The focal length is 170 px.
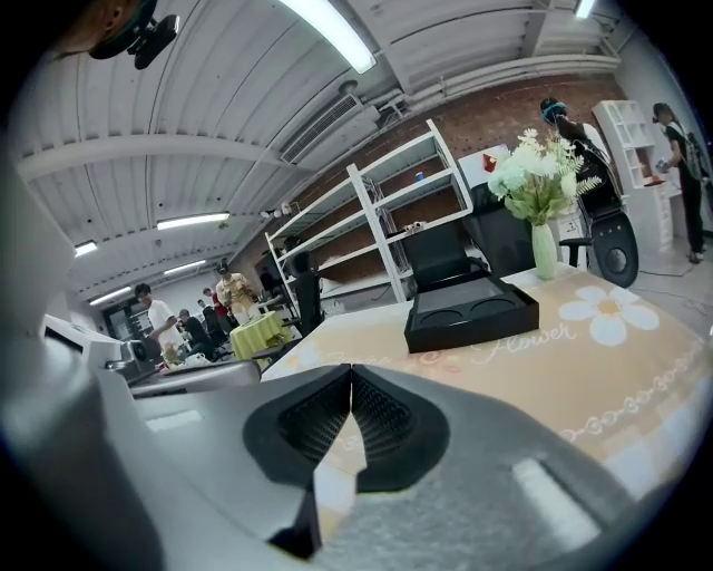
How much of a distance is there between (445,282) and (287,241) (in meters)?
2.724

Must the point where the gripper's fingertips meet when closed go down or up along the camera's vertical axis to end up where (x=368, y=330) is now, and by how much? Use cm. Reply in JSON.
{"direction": "down", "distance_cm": 7.6}

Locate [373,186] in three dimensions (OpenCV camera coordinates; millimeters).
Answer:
(287, -1318, 2148)

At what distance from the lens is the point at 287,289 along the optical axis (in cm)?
296.7

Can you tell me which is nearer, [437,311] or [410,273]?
[437,311]

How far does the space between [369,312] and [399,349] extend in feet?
0.846

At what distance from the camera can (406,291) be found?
2.275 meters

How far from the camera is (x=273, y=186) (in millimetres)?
2869

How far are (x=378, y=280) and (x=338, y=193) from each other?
123.8 cm

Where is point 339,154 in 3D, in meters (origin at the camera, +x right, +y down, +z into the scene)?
(-0.214, -1.959, 2.227)

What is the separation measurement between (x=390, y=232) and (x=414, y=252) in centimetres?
84.1

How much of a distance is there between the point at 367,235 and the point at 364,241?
96 mm

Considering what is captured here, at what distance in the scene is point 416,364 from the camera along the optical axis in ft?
0.811

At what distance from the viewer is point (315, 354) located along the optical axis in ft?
1.333

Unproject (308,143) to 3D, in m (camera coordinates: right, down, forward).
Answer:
(-0.583, -1.791, 1.779)

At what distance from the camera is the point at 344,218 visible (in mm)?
2649

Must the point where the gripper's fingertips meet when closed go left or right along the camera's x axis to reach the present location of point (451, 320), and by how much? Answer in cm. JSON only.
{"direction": "right", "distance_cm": 18.8}

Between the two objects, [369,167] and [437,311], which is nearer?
[437,311]

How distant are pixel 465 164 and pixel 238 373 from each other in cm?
197.5

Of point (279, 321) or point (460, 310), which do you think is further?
point (279, 321)

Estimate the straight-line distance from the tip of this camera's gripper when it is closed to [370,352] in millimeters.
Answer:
246

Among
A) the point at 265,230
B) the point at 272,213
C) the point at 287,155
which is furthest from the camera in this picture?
the point at 265,230

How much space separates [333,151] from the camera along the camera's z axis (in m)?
2.091

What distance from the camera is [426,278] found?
4.463ft

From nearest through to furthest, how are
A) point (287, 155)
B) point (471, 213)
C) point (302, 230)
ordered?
point (471, 213) → point (287, 155) → point (302, 230)

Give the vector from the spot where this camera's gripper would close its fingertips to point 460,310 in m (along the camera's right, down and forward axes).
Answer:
(0.215, 0.003, 0.185)

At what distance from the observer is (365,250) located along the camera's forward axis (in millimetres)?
1981
